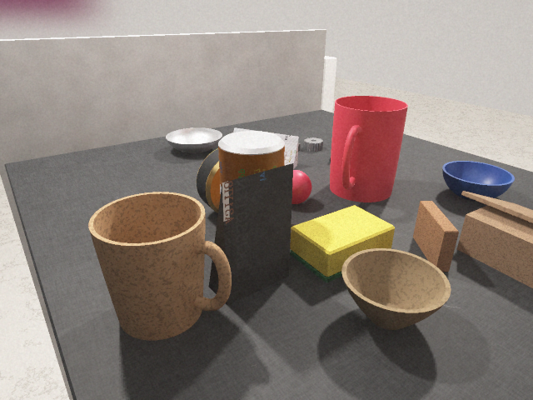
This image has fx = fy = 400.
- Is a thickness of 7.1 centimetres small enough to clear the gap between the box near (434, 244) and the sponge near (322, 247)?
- No.
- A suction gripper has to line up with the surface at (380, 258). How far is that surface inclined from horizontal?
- 66°.
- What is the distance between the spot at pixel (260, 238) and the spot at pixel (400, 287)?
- 13.3 centimetres.
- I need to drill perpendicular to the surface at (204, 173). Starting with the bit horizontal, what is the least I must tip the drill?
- 26°.
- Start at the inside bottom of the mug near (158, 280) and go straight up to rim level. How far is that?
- 8.7 centimetres.
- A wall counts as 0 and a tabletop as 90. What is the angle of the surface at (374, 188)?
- 3°.
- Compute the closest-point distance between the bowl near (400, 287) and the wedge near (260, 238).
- 5.7 centimetres.
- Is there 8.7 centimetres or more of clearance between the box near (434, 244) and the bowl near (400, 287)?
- No.
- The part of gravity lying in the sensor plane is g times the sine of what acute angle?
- 64°.
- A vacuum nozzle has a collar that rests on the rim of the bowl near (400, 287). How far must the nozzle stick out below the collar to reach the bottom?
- 3.9 centimetres.
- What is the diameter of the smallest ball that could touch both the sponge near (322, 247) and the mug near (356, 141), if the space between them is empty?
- 4.9 centimetres.
